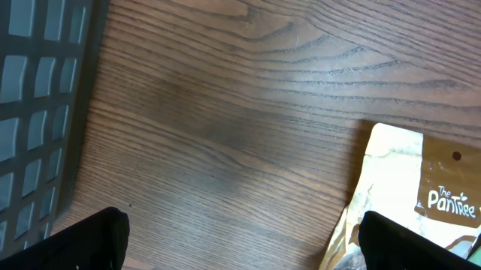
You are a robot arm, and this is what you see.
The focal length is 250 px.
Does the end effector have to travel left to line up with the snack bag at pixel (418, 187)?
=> No
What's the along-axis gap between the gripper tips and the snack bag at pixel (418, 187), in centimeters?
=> Approx. 10.3 centimeters
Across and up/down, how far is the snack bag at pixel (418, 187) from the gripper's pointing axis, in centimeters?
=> 15.8 centimeters to the right; 6.4 centimeters down
